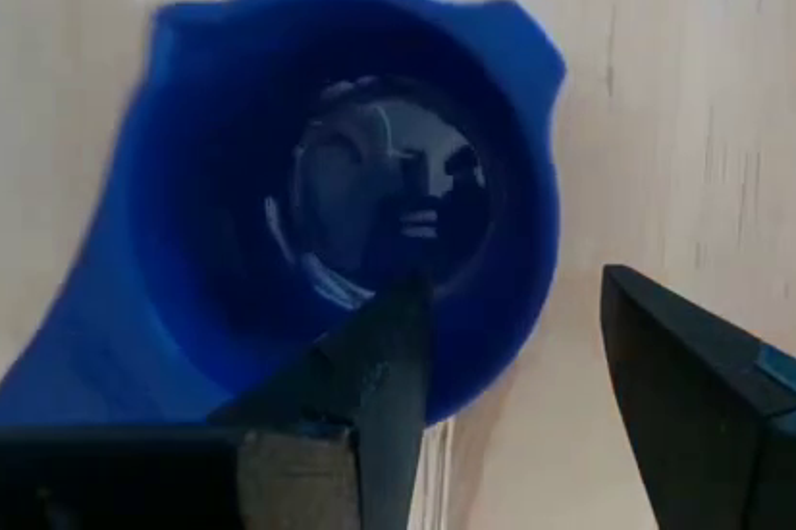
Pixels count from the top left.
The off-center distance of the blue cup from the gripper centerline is 41 mm left.
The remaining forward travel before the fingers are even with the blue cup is 38 mm.
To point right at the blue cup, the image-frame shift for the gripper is up.
